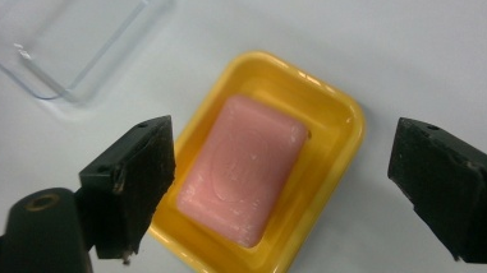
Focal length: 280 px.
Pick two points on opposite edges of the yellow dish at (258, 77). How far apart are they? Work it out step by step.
Real size: about 9.2 cm
Edge pixels: (183, 131), (320, 211)
Size in pixels = sqrt((320 - 183)^2 + (211 - 131)^2) = 159 px
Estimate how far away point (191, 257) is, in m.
0.152
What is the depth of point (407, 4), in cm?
21.1
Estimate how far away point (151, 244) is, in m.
0.190
